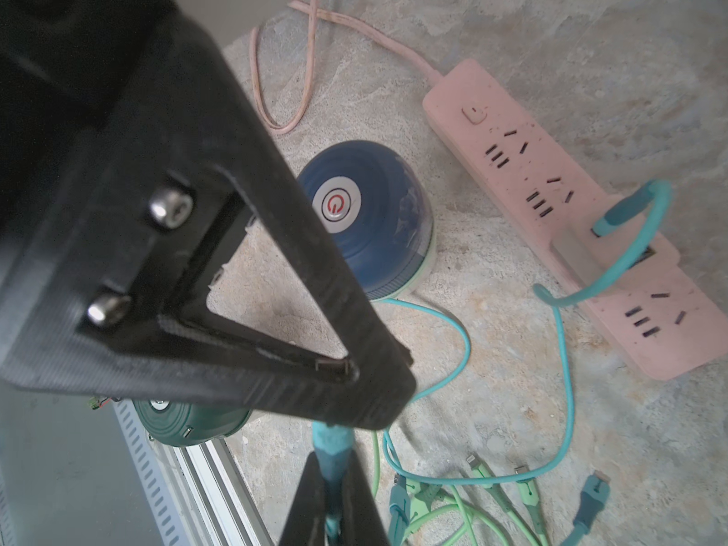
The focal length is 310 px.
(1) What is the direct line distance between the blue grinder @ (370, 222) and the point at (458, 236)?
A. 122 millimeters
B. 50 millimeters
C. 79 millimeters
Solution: A.
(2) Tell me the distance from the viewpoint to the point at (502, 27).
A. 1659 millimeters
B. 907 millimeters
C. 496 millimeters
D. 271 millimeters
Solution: D.
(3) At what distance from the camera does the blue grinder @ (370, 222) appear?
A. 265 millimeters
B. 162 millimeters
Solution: B.
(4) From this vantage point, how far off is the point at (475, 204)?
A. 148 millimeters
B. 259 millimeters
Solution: B.
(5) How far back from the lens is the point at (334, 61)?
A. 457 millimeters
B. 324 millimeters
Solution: B.
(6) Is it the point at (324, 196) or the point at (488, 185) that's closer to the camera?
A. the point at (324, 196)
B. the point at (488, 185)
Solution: A.
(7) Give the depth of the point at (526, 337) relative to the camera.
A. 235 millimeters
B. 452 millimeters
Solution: A.
